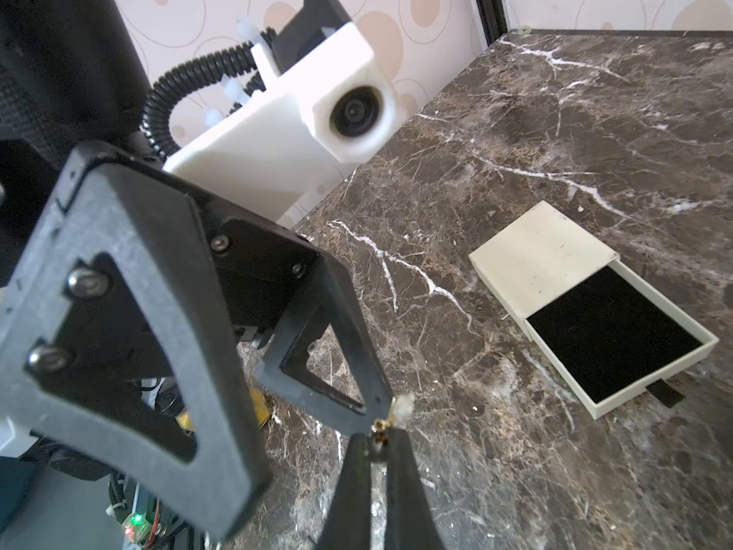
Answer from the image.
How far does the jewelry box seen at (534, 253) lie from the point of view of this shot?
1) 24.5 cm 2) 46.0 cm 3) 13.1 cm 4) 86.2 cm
1)
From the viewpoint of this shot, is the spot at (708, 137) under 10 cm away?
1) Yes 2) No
2)
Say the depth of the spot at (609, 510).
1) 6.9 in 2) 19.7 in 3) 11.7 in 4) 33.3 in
1)
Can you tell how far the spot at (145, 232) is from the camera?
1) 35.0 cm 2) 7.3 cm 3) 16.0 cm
2)
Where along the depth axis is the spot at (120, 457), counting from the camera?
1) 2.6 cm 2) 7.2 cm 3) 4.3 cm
2)
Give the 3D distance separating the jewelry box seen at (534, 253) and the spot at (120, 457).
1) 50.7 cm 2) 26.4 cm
2)
